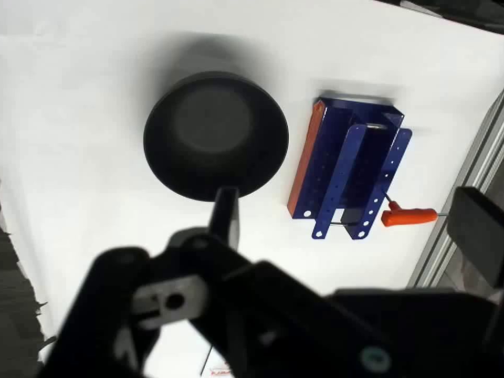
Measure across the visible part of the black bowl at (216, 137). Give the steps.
True size ≈ 17.7 cm
Edge pixels: (168, 92), (262, 185)
Apparent size = √((262 - 168)² + (185 - 92)²) = 132 px
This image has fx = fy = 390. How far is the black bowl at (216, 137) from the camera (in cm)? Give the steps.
Depth = focal length · true size / apparent size = 390 · 17.7 / 132 = 52.3 cm
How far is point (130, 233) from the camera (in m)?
0.612
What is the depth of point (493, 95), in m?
0.628
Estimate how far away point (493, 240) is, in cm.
13.0
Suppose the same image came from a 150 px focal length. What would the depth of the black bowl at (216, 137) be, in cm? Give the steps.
Depth = focal length · true size / apparent size = 150 · 17.7 / 132 = 20.1 cm
